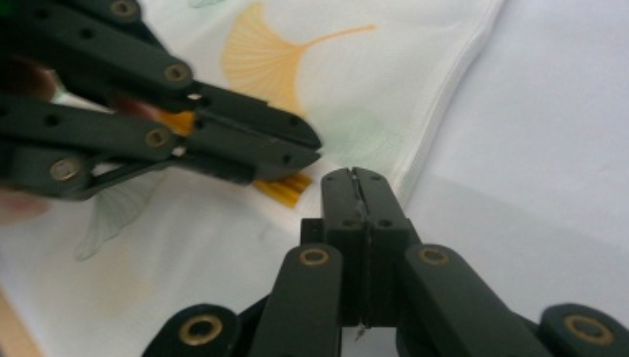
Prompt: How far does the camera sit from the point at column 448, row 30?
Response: 12.8 centimetres or so.

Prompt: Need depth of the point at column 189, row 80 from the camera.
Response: 9.7 centimetres, roughly.

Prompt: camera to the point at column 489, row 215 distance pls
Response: Estimated at 10.1 centimetres.

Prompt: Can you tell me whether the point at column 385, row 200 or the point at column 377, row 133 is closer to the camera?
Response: The point at column 385, row 200 is closer.

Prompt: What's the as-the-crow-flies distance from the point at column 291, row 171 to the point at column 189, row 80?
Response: 3.8 centimetres or so.

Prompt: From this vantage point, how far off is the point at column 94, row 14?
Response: Roughly 9.1 centimetres from the viewpoint.

